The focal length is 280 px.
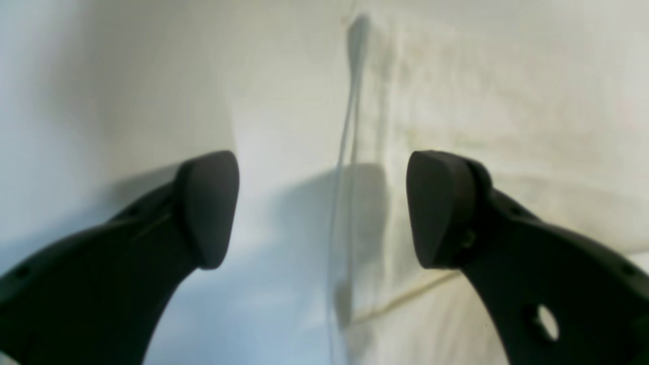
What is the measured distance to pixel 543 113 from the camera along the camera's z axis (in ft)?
0.496

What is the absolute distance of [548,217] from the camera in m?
0.153

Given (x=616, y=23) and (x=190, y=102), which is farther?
(x=616, y=23)

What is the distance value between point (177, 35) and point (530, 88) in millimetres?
177

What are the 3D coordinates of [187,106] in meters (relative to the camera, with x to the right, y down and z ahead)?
(-0.060, -0.033, 0.115)

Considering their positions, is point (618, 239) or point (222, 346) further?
point (618, 239)

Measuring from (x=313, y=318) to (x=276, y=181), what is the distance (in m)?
0.065

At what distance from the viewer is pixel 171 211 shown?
0.072m

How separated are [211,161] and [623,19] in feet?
0.807

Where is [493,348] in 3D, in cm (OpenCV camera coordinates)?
(8.8, 8.8, 14.8)

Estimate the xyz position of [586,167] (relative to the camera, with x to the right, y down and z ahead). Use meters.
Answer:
(0.149, -0.010, 0.158)

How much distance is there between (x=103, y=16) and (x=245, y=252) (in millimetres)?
112

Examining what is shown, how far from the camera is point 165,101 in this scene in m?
0.113

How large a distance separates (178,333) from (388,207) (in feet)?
0.351

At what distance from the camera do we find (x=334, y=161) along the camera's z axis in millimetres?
128

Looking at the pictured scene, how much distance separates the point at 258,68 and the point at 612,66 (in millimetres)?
205

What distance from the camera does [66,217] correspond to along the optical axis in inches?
4.18

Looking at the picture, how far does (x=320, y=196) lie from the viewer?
12.7cm

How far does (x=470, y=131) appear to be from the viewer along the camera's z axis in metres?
0.142

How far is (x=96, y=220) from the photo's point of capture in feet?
0.356
